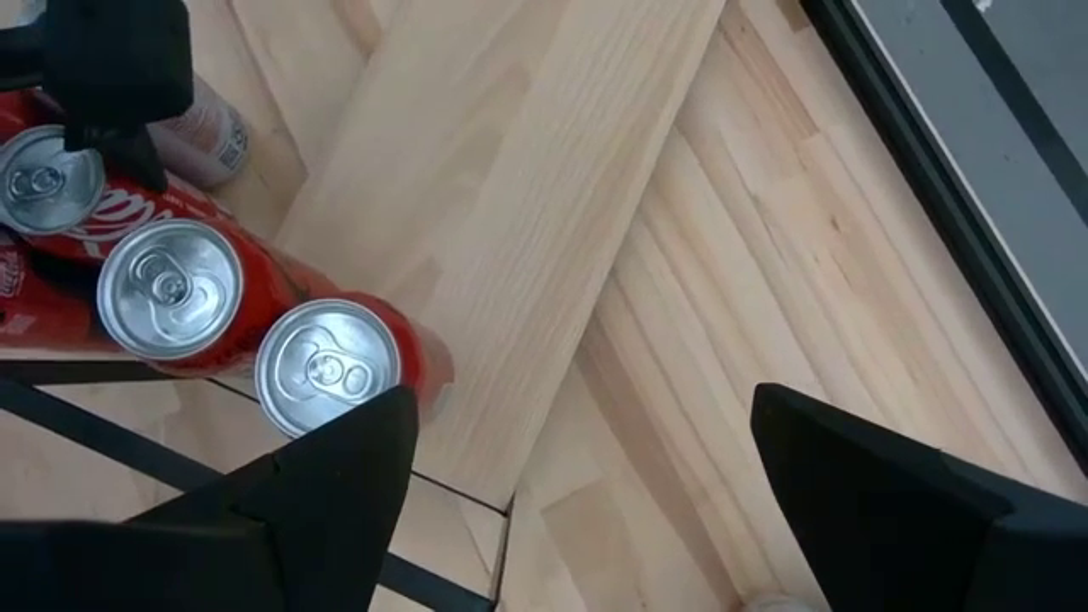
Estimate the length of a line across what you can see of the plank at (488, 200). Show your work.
True size ~ 18.9 cm
Endpoints: (338, 136), (613, 254)
Size in pixels = sqrt((613 - 338)**2 + (254 - 136)**2) = 299 px
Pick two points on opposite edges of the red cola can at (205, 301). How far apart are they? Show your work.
True size ~ 6.1 cm
Endpoints: (166, 371), (245, 233)
Size in pixels = sqrt((245 - 166)**2 + (371 - 233)**2) = 159 px
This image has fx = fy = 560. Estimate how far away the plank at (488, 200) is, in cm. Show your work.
Depth = focal length * true size / size in pixels = 560 * 18.9 / 299 = 35.4 cm
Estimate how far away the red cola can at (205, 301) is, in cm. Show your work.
Depth = focal length * true size / size in pixels = 560 * 6.1 / 159 = 21.5 cm
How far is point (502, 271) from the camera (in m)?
0.340
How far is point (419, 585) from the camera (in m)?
0.187
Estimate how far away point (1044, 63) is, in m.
1.332
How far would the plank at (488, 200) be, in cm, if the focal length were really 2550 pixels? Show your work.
Depth = focal length * true size / size in pixels = 2550 * 18.9 / 299 = 161.2 cm
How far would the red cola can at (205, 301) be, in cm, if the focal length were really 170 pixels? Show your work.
Depth = focal length * true size / size in pixels = 170 * 6.1 / 159 = 6.5 cm
